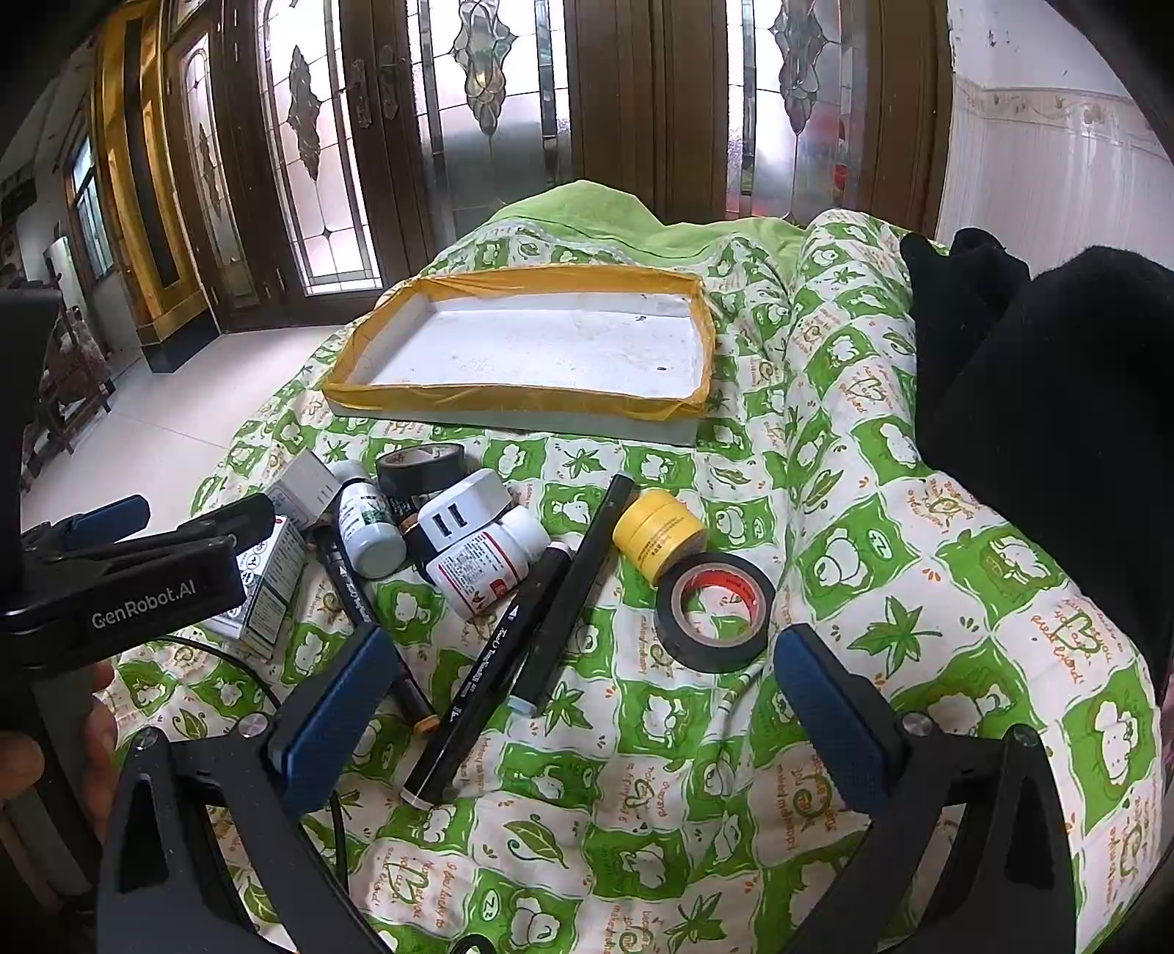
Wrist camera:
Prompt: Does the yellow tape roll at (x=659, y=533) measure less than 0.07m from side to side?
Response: Yep.

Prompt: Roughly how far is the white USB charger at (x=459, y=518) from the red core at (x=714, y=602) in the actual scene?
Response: 0.137m.

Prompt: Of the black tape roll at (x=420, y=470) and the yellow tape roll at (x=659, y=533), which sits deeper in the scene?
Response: The black tape roll.

